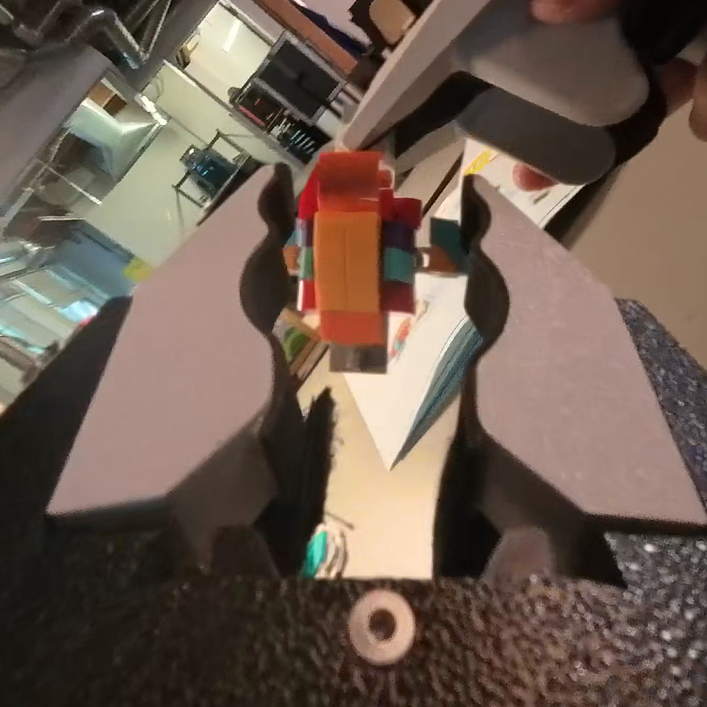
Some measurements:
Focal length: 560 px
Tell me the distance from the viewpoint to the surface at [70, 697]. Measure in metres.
0.053
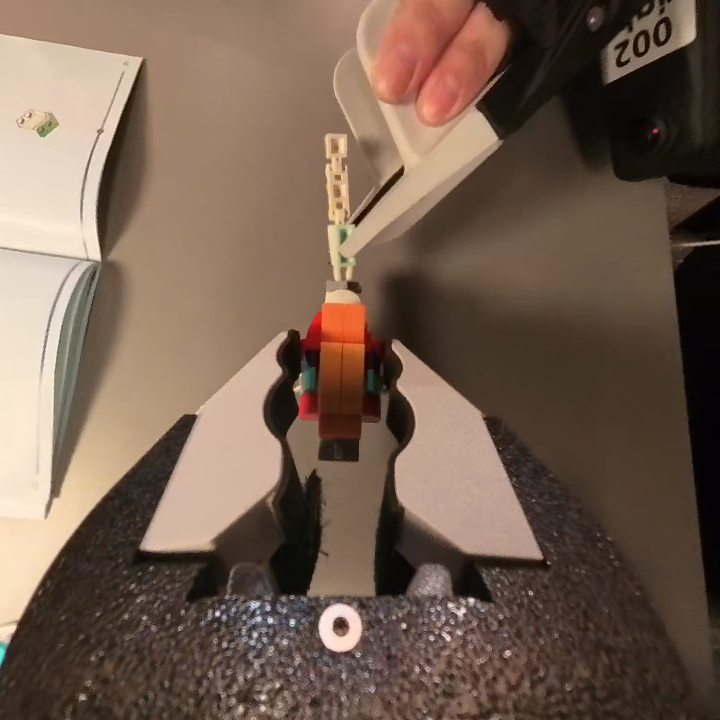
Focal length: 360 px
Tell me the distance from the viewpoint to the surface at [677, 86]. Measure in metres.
0.168
